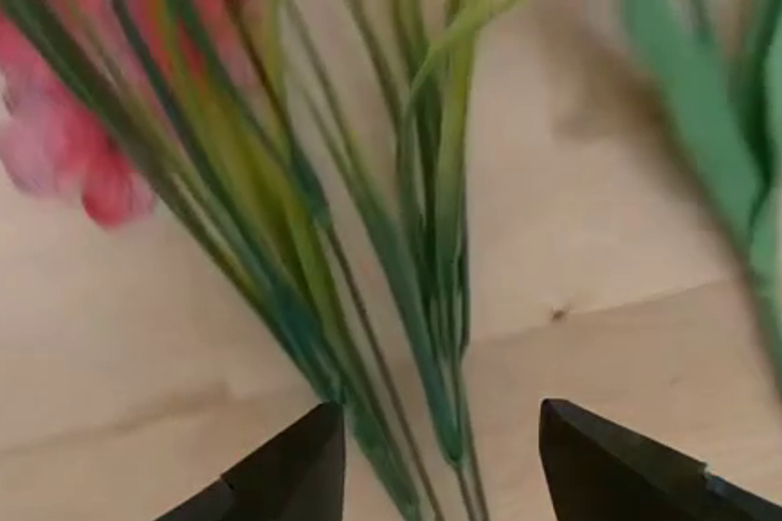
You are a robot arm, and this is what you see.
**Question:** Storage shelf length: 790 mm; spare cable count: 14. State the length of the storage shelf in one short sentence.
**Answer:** The storage shelf is 790 mm long.

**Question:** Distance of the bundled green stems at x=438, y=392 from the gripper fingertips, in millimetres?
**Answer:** About 53 millimeters

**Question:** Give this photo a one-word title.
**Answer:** Stems

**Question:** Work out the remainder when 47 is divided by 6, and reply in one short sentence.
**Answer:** The remainder is 5.

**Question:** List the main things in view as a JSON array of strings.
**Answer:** ["green stems and leaves", "pink petals", "light wooden surface", "black gripper jaws"]

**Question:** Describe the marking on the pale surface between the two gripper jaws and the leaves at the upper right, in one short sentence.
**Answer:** There is a small dark spot like a knot in the wood.

